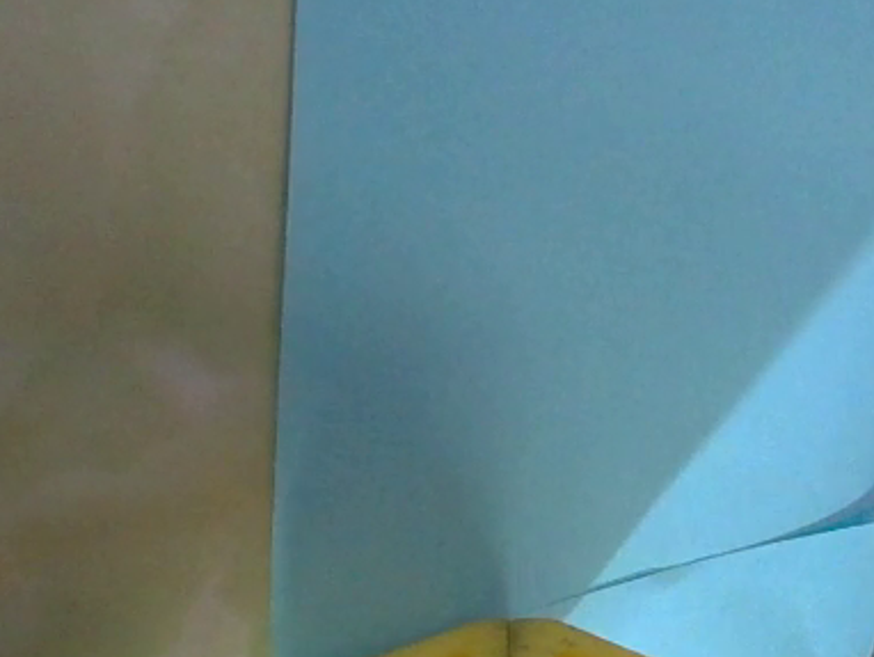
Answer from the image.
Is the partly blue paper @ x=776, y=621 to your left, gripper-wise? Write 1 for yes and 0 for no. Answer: 0
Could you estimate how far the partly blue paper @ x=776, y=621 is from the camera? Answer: Approximately 0.135 metres.
